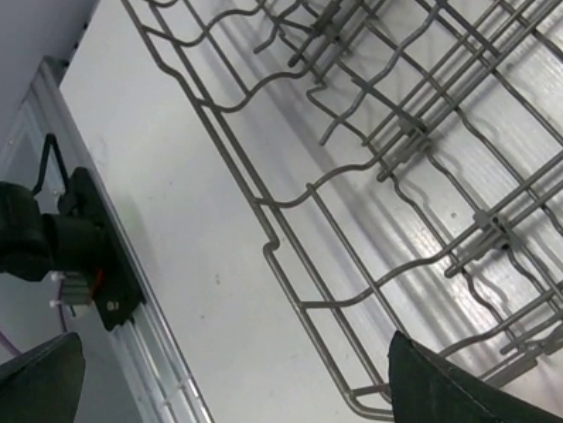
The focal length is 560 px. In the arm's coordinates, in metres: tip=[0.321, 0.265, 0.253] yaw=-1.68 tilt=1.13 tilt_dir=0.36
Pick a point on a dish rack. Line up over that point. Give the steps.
Dish rack: pixel (450, 125)
Going straight down, the gripper lands at: (530, 328)
Offset right in the image ≈ -0.044 m
Offset up in the image ≈ 0.129 m
Image right, in the arm's axes = (cos(yaw), sin(yaw)) = (cos(-1.68), sin(-1.68)) = (-0.109, -0.994)
Image up, in the arm's axes = (-sin(yaw), cos(yaw)) = (0.994, -0.109)
Move = offset right * image right + offset up * image up = -0.044 * (-0.109, -0.994) + 0.129 * (0.994, -0.109) = (0.133, 0.030) m
Goal = tip + move = (0.321, 0.265) + (0.133, 0.030) = (0.454, 0.295) m
Length of the move = sqrt(0.133^2 + 0.030^2) = 0.136 m
Lined up before moving (within 0.02 m)? 0.136 >= 0.02, so no
